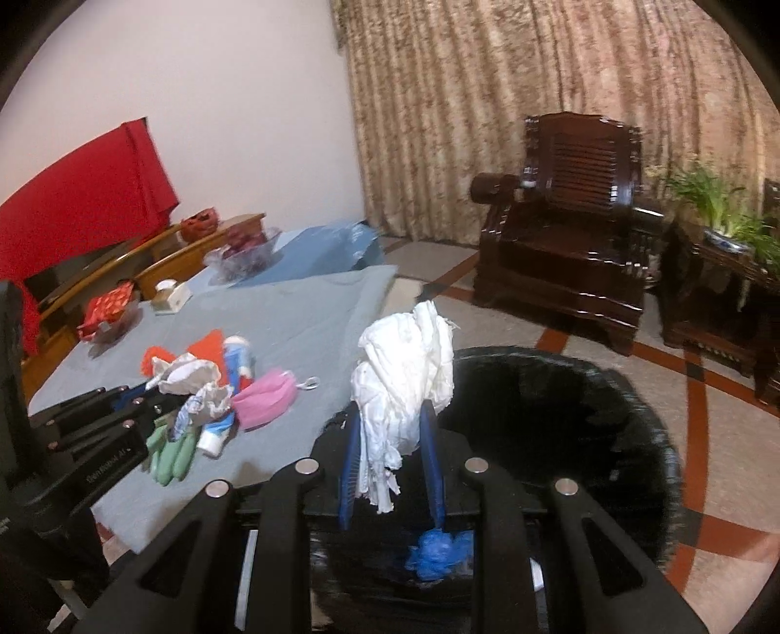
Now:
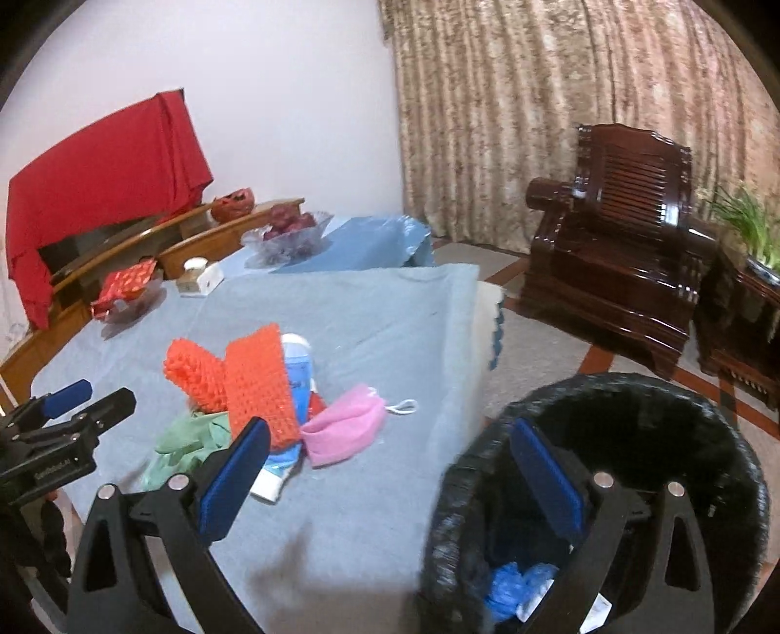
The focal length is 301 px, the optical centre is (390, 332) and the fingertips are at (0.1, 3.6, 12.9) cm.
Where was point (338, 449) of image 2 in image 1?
[257, 414]
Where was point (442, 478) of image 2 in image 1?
[322, 430]
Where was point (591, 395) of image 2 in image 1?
[466, 367]
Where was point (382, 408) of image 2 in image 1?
[292, 385]
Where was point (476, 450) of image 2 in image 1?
[347, 409]
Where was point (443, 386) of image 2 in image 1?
[338, 367]
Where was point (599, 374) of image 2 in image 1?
[481, 348]
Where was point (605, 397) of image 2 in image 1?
[479, 369]
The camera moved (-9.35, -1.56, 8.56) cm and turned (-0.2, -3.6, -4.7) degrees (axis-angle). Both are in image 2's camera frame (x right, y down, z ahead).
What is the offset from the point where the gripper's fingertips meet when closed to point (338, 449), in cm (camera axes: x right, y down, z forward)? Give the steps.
Match in image 1: (257, 414)
Lens distortion: too large to triangulate
Estimated depth ≈ 22.8 cm
Right of the camera ≈ -4.2 cm
Down from the camera ≈ 9.5 cm
From the fingertips = (right, down, depth) - fingertips = (-4.2, 9.5, 22.8) - (0.1, 3.6, 12.9) = (-4.3, 5.9, 9.9) cm
Is that point where the fingertips would close? no
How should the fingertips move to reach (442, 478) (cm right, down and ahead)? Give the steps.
Match in image 1: (322, 430)
Lens distortion: too large to triangulate
Estimated depth ≈ 19.9 cm
Right of the camera ≈ 3.8 cm
Down from the camera ≈ 10.7 cm
From the fingertips = (right, down, depth) - fingertips = (3.8, 10.7, 19.9) - (0.1, 3.6, 12.9) = (3.7, 7.1, 7.0) cm
Is that point where the fingertips would close? no
